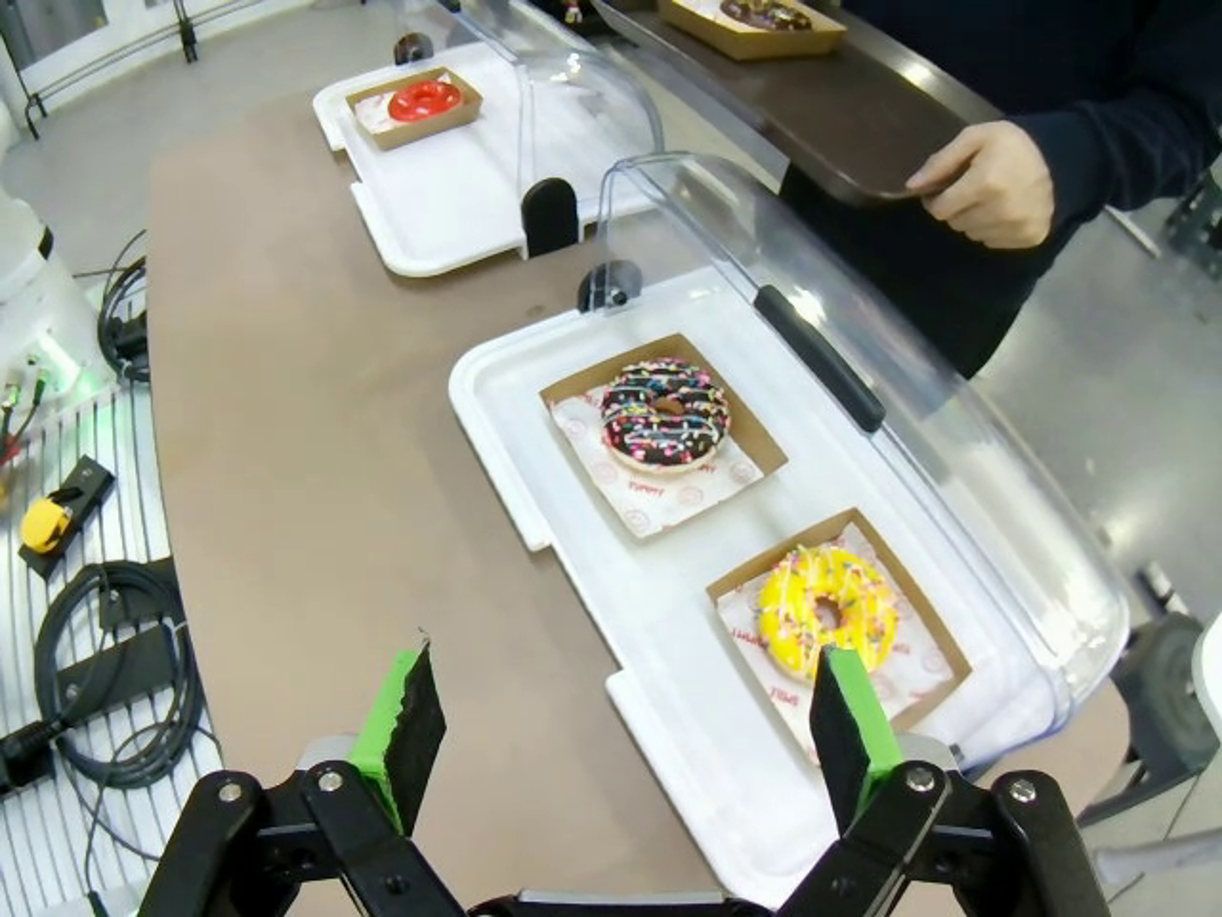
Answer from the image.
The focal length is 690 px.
How far should the jaws open to grab the sprinkled chocolate donut located at 663,405, in millimetres? 91 millimeters
Say which is more distant from the camera: the white tray located at 749,797 or the brown cardboard box located at 745,42. the brown cardboard box
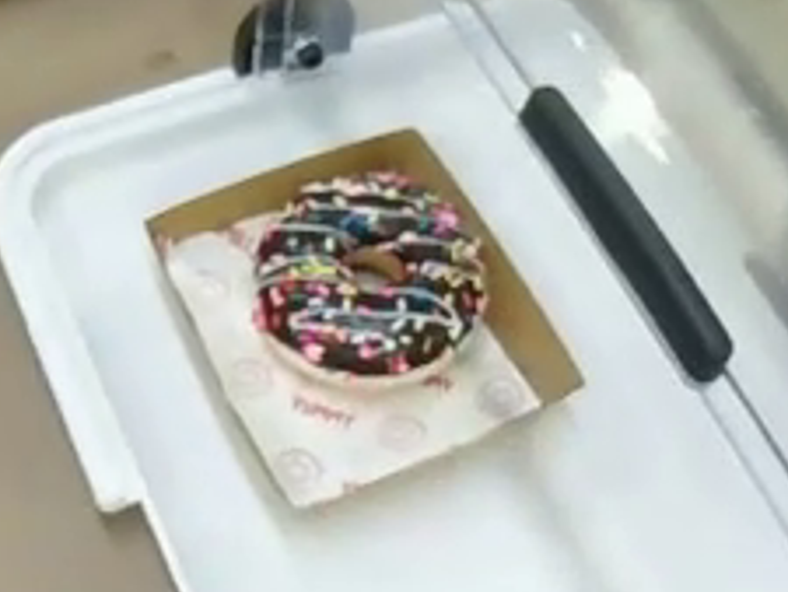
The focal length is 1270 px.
How far should the jaws open to grab the chocolate sprinkled donut, in millimetres? 90 millimeters
